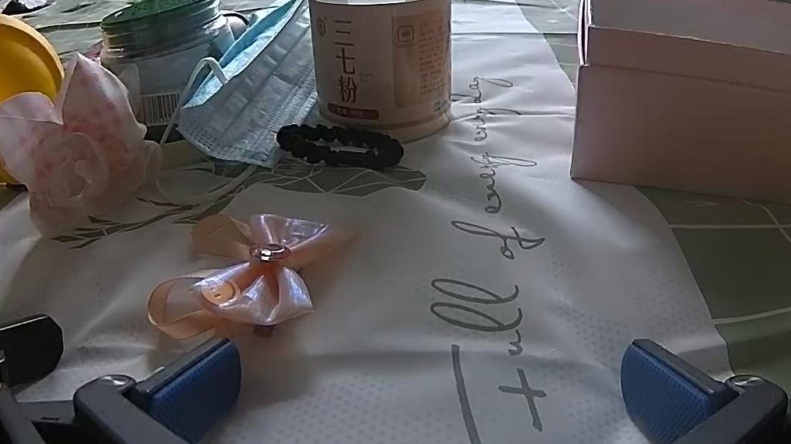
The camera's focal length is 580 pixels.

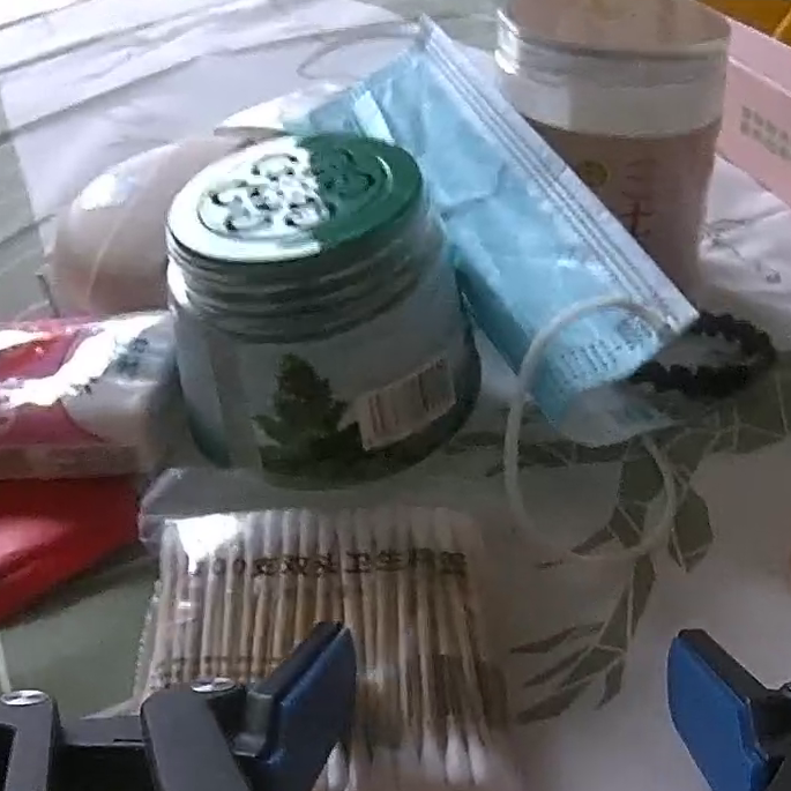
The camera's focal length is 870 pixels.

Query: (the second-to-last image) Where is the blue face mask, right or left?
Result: Left
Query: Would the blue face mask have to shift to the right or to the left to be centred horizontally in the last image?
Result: Left
